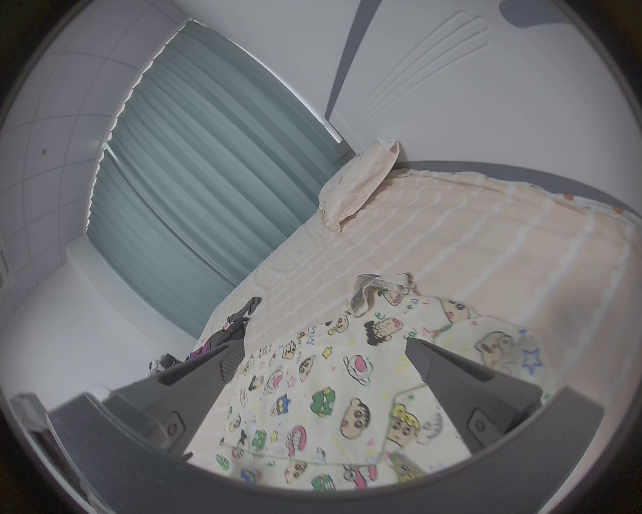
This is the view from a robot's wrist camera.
How far are the spot at pixel (190, 333) and the spot at pixel (226, 238) from each other? (in millimeters) Leave out the unit.

1854

Say the depth of the spot at pixel (418, 260). (in millimeters) Leave out the unit.

288

i need the depth for the spot at pixel (340, 187)
(in millimeters) Leave out the unit.

674

Work out how far the spot at pixel (227, 337) is from the camera's viewpoint. (in millimeters) Leave out the unit.

552

Could you work out the distance between the spot at pixel (340, 187) and the spot at pixel (242, 106)? (in millimeters) Leave out the unit.

1290

In this picture, how far from the camera is the spot at pixel (242, 106)? (in millimeters) Leave out the unit.

1087

Please compute the straight-line distance between the spot at pixel (418, 260) and the spot at pixel (345, 410). (in millimeters) Leave out the unit.

268

